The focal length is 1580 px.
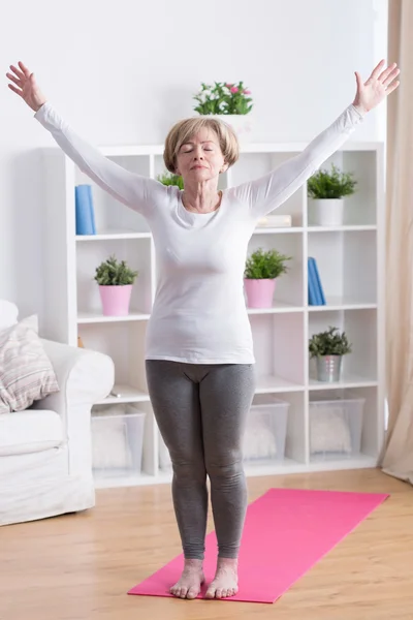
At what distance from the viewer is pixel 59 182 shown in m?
6.37

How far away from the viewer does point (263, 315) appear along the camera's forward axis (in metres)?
7.14

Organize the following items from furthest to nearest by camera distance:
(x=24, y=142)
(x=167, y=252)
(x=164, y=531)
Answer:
(x=24, y=142) > (x=164, y=531) > (x=167, y=252)

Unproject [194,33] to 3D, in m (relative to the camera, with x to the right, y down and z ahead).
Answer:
(-0.05, -1.19, 6.84)

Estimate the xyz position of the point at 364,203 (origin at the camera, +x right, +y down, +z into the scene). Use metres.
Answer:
(0.70, -0.47, 6.95)

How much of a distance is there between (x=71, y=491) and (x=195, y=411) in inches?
60.9

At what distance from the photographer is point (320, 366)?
687cm

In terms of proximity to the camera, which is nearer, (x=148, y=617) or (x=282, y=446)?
(x=148, y=617)

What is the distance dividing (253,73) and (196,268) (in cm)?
294

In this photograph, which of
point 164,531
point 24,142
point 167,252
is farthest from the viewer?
point 24,142

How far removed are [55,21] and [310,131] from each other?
1276mm

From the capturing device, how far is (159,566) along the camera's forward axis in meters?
4.89

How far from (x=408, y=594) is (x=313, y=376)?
266 cm

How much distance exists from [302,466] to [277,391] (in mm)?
352

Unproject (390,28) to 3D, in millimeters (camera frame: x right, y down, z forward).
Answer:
(775, -1183, 6653)

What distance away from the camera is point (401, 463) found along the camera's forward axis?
6.58 metres

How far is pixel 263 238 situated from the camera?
7.05 metres

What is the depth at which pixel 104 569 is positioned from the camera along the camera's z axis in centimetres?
486

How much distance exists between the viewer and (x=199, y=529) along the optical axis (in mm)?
4473

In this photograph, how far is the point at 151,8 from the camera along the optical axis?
6.75m

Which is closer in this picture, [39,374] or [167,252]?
[167,252]

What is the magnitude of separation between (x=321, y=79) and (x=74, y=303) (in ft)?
5.37
